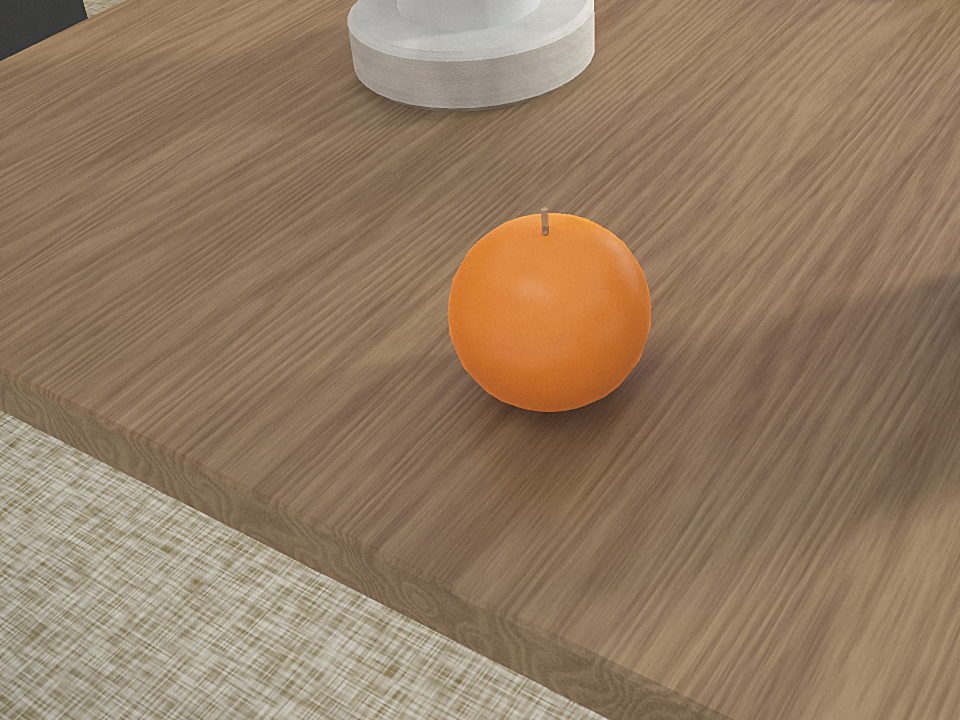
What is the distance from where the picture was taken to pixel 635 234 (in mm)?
530

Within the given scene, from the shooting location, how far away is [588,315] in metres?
0.396

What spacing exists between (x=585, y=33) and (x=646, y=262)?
0.193 meters

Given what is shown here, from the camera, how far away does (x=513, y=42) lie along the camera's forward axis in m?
0.618

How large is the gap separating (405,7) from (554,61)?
3.52 inches

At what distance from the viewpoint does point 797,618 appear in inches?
14.12

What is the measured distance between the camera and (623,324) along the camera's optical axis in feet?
1.325

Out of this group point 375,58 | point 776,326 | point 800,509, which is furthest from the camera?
point 375,58

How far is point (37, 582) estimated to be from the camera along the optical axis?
1483mm

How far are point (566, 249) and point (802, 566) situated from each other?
131 millimetres

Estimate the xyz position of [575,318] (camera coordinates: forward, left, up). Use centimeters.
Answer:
(39.6, -3.2, 1.4)

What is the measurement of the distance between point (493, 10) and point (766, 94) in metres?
0.154

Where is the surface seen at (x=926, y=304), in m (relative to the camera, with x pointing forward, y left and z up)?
(0.475, -0.182, 0.023)

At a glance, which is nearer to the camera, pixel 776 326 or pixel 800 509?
pixel 800 509

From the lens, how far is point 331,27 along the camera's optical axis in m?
0.739

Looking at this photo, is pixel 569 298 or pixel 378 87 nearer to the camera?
pixel 569 298

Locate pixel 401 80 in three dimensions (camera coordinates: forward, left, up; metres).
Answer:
(0.632, 0.043, 0.152)

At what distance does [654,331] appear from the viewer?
474mm

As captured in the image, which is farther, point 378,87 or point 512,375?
point 378,87

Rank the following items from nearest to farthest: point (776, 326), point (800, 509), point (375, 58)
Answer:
point (800, 509) → point (776, 326) → point (375, 58)

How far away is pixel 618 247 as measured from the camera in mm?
415

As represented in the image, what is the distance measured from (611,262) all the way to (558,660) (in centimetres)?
13.6

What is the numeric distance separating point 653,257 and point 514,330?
0.138 m
